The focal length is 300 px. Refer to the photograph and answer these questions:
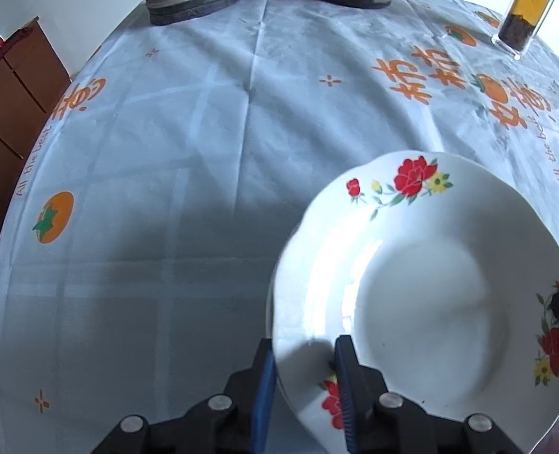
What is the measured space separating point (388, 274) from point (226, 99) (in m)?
0.214

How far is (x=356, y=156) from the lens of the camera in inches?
8.63

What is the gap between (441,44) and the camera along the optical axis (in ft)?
1.013

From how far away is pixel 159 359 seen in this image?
16.3 centimetres

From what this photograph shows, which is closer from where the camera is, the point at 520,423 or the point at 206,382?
the point at 520,423

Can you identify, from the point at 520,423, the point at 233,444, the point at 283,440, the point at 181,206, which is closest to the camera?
the point at 233,444

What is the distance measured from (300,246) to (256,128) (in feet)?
0.487

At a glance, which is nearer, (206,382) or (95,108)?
(206,382)

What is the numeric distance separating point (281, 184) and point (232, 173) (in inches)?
1.54

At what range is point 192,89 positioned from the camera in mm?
271

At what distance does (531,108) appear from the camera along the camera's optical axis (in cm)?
25.7

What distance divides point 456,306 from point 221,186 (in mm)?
175

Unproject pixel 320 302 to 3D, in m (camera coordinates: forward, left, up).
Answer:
(0.124, -0.018, -0.033)

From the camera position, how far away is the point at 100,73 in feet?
1.056

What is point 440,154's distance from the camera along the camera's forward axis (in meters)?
0.145

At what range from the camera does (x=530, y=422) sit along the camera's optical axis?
0.082 metres

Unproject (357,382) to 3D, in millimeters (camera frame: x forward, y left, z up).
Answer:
(79, -24, -47)

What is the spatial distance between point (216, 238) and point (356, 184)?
0.336 ft

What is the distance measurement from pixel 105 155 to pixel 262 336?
0.223 metres

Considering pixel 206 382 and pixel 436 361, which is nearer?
pixel 436 361

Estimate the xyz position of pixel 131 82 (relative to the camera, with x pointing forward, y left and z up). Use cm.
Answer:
(29.5, 18.0, 18.1)

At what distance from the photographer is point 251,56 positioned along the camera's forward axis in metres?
0.290

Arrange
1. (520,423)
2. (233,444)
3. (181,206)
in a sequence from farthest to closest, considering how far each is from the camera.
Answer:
(181,206), (520,423), (233,444)
